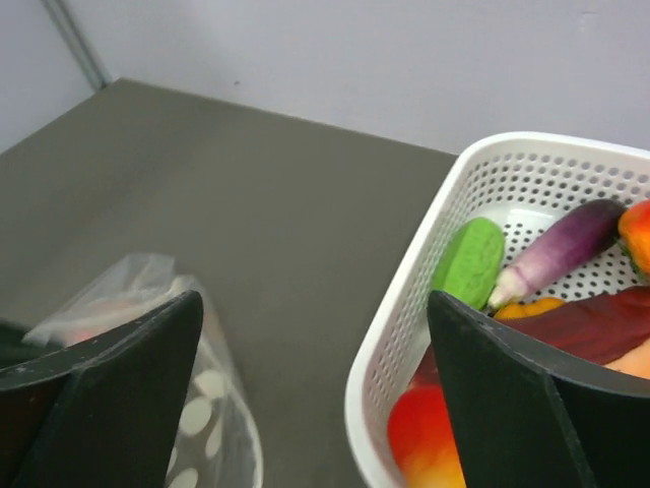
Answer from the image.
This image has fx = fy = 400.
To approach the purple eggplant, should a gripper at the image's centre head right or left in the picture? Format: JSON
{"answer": "right"}
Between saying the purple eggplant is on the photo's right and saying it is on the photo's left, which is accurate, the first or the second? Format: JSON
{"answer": "the first"}
